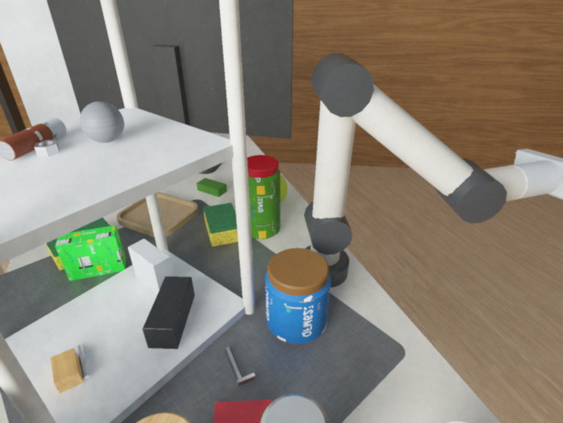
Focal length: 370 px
Question: Would you say the spot at [60, 364] or the battery located at [31, 137] is farther from the camera?
Answer: the spot at [60, 364]

Question: Find the real distance, not the image one, between the battery located at [31, 137] and the nut located at [46, 148]. Answer in inches.
Answer: 0.9 inches

Question: depth from camera for the jar located at [297, 295]
Answer in inches.
Answer: 17.5 inches

Question: I'm checking: the nut located at [46, 148] further than 8 inches from the camera?
Answer: yes

Question: Find out if the spot at [256, 139] is farther than 200 inches from the camera
Answer: no

Question: I need to know which is nearer the camera, the spot at [124, 237] or the spot at [35, 230].
Answer: the spot at [35, 230]

